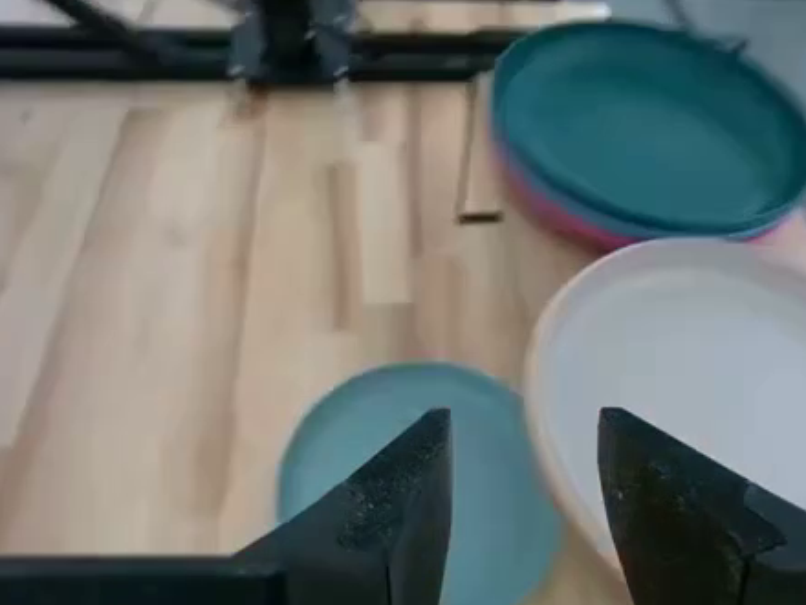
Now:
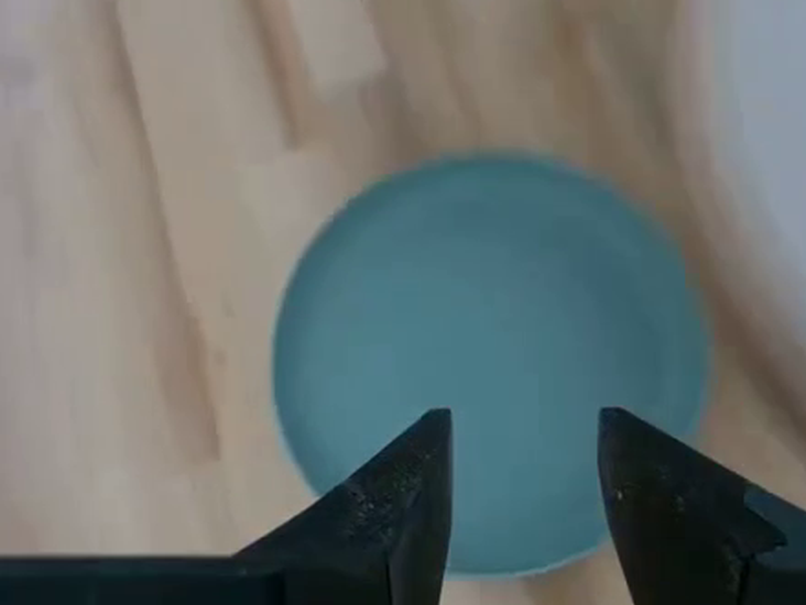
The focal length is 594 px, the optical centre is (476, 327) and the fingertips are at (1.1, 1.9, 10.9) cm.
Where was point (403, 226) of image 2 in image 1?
[392, 398]
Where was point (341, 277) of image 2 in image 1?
[342, 420]
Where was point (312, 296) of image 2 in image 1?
[320, 430]
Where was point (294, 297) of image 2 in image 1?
[306, 428]
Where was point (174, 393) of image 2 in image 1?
[203, 466]
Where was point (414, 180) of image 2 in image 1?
[406, 369]
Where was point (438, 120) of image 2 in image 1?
[432, 339]
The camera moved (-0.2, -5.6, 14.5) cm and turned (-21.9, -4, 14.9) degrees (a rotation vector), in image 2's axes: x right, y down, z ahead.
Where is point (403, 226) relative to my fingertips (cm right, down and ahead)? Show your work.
In image 1: (392, 398)
Lens distortion: small
Without the rotation = (392, 398) rotated by (21.9, 4, -14.9) degrees = (424, 184)
Disparity in y = 184 - 226 = -42 px
Pixels from centre = 184 - 327 = -143 px
Depth = (focal length * move down - pixels from centre * move ahead) / disparity = (594 * (-5.6) - (-143) * 14.5) / (-42) = (-3326.4 - (-2073.5)) / (-42) = -1252.9 / (-42) = 29.8 cm
Right of the camera = (x - centre x) * depth / focal length = (403 - 476) * 29.8 / 594 = -3.7 cm
Down from the camera = (y - centre y) * depth / focal length = (226 - 327) * 29.8 / 594 = -5.1 cm
From the fingertips = (right, down, depth) - fingertips = (-3.7, -5.1, 29.8) - (1.1, 1.9, 10.9) = (-4.8, -7.0, 18.9) cm
Between the fingers? no
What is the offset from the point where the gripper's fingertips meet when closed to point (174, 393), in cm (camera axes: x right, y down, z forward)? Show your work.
In image 1: (203, 466)
Lens distortion: small
Without the rotation = (203, 466) rotated by (21.9, 4, -14.9) degrees = (273, 294)
Disparity in x = 273 - 174 = 99 px
Pixels from centre = 273 - 476 = -203 px
Depth = (focal length * move right - pixels from centre * move ahead) / disparity = (594 * (-0.2) - (-203) * 14.5) / 99 = (-118.8 - (-2943.5)) / 99 = 2824.7 / 99 = 28.5 cm
Right of the camera = (x - centre x) * depth / focal length = (174 - 476) * 28.5 / 594 = -14.5 cm
Down from the camera = (y - centre y) * depth / focal length = (393 - 327) * 28.5 / 594 = 3.2 cm
From the fingertips = (right, down, depth) - fingertips = (-14.5, 3.2, 28.5) - (1.1, 1.9, 10.9) = (-15.6, 1.3, 17.6) cm
Between the fingers? no
